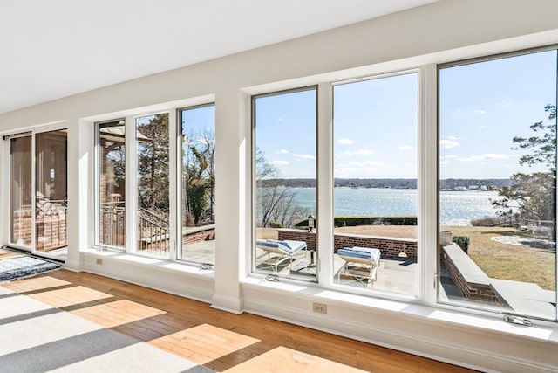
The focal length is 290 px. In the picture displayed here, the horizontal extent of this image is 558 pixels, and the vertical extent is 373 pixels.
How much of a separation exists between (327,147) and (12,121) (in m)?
5.95

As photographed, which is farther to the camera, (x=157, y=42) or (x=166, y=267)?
(x=166, y=267)

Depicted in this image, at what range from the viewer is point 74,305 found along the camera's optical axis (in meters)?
3.17

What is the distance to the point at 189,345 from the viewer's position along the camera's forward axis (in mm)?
2402

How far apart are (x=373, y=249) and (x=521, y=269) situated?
3.48 feet

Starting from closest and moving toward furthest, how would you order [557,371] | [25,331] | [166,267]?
[557,371] < [25,331] < [166,267]

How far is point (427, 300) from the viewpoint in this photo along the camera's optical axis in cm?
239

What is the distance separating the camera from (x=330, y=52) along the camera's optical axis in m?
2.56

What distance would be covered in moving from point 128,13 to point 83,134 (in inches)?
115

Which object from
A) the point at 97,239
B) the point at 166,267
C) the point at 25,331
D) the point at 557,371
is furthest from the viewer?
the point at 97,239

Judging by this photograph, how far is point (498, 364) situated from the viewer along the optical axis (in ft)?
6.65

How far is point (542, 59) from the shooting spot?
207 centimetres

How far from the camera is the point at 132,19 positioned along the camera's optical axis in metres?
2.32

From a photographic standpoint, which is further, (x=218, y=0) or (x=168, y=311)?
(x=168, y=311)

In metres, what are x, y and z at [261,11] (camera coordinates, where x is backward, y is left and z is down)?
(-2.24, 0.13, -1.36)

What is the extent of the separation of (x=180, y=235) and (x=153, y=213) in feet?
1.86

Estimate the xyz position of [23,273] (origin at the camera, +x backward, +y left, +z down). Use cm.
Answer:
(-416, 368, 126)

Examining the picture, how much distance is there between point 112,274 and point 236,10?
12.5ft

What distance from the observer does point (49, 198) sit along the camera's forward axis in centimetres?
509

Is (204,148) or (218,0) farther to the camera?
(204,148)

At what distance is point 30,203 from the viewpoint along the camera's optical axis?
541cm

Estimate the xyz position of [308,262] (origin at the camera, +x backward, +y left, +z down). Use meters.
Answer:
(-2.93, -0.30, 0.77)

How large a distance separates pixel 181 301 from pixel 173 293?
0.90ft
